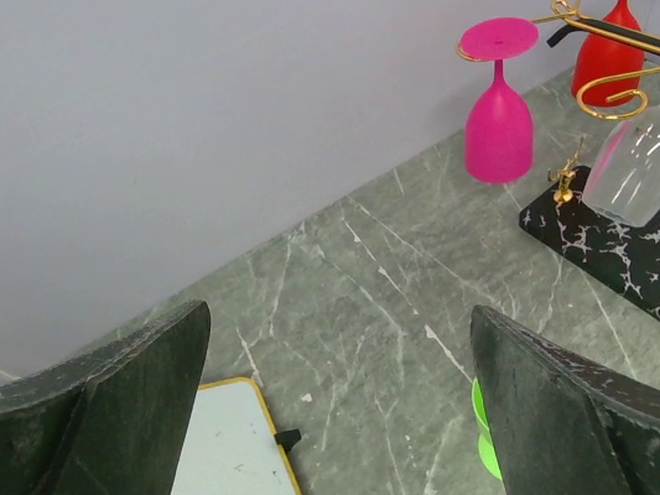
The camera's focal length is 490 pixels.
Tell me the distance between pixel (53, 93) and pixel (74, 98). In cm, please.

Close to 2.0 cm.

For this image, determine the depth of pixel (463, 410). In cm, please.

Around 55.6 cm.

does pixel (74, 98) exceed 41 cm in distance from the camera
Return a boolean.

True

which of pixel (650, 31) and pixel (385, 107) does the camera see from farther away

Looks like pixel (650, 31).

